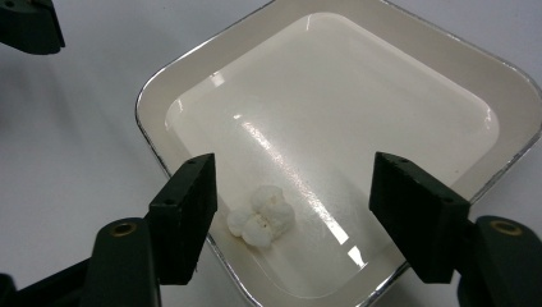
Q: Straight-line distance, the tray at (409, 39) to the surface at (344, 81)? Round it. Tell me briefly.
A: ~4 centimetres
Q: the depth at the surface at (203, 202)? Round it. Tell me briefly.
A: Close to 8 centimetres.
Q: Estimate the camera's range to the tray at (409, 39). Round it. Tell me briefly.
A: Roughly 15 centimetres from the viewpoint.
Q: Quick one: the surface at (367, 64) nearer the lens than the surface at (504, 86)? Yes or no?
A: no
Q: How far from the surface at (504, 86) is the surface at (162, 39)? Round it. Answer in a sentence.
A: My estimate is 21 centimetres.
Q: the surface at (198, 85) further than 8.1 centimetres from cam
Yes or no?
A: yes
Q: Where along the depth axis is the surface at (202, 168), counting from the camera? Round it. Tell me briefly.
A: 8 centimetres, roughly.
